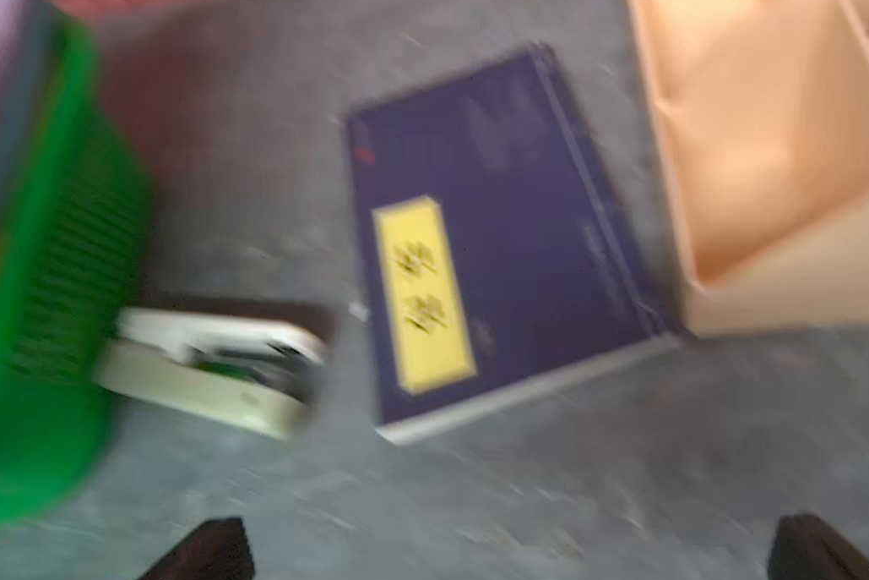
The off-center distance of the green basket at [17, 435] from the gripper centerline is 8 in to the left.
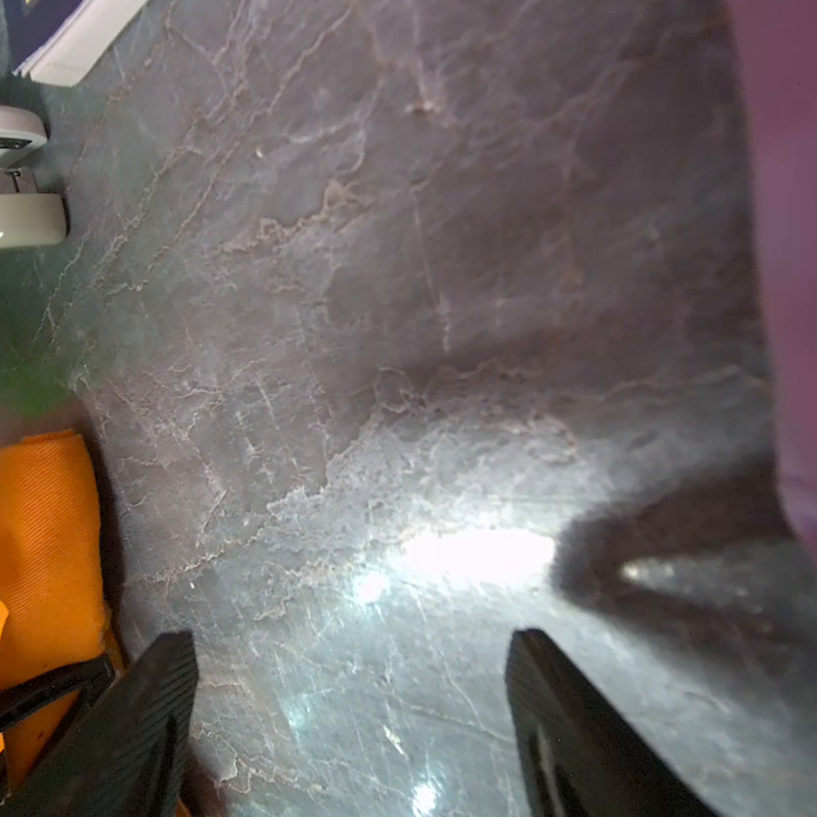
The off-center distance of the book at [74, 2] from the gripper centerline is 3 in to the left.
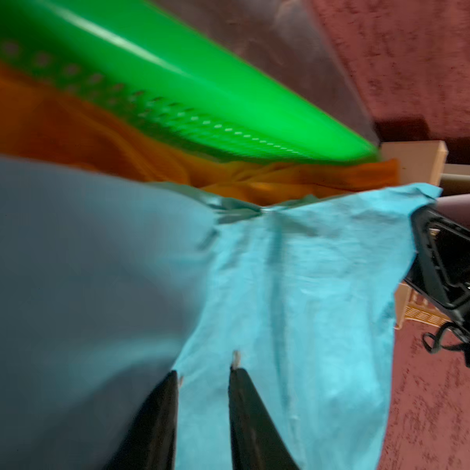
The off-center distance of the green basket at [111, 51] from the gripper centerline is 1 in to the left.
